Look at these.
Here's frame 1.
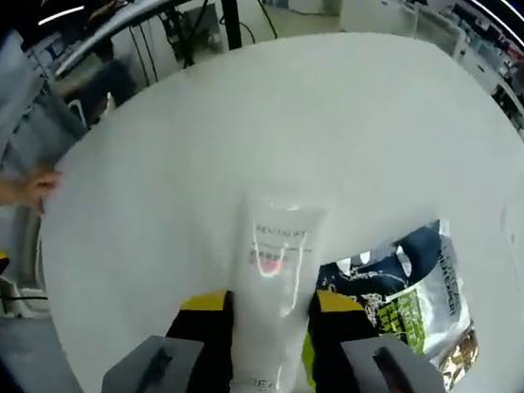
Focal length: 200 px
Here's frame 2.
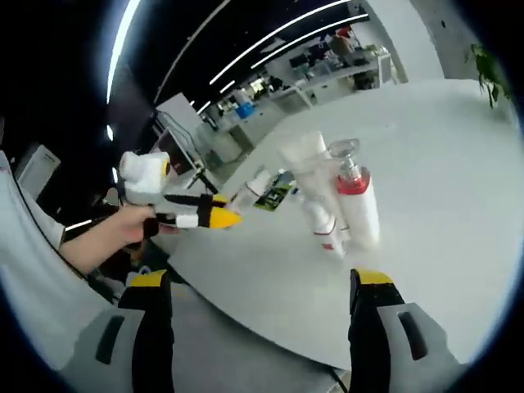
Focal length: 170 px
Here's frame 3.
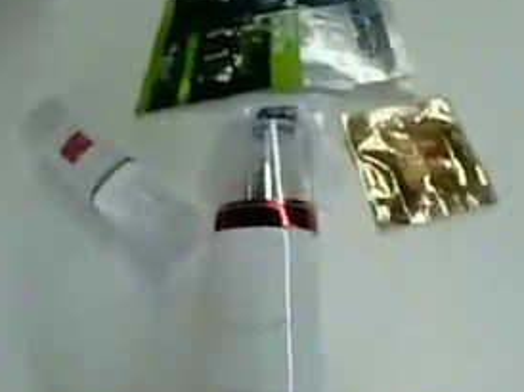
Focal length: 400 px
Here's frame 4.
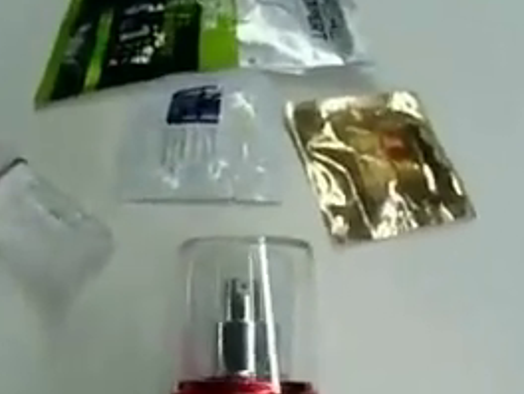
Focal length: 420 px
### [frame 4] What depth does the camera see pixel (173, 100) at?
Looks like 7 inches.

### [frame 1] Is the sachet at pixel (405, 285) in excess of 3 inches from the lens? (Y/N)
Y

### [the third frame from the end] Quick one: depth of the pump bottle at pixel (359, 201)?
Looks like 7 inches.

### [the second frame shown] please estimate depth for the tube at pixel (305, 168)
That's 8 inches.

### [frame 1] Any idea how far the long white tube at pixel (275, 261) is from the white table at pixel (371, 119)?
Roughly 7 inches.

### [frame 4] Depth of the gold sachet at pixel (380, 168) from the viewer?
I'd say 6 inches.

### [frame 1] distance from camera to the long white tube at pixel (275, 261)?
Maybe 5 inches.

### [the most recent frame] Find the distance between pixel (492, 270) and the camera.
That's 6 inches.

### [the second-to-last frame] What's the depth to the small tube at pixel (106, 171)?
7 inches.

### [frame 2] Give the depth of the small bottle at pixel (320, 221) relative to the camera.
Maybe 8 inches.

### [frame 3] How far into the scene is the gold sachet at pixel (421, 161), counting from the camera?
7 inches.

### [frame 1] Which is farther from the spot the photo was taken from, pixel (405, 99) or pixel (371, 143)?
Pixel (405, 99) is farther.

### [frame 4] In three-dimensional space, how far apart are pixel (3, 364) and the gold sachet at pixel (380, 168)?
I get 6 inches.

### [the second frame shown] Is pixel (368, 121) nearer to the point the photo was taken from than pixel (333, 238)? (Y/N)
N

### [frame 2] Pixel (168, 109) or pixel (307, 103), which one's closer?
Going with pixel (307, 103).

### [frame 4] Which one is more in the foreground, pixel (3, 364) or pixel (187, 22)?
Pixel (3, 364) sits closer.

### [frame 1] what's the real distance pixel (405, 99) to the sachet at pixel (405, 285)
Approximately 9 inches.

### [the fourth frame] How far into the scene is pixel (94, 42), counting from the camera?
Somewhere near 8 inches.

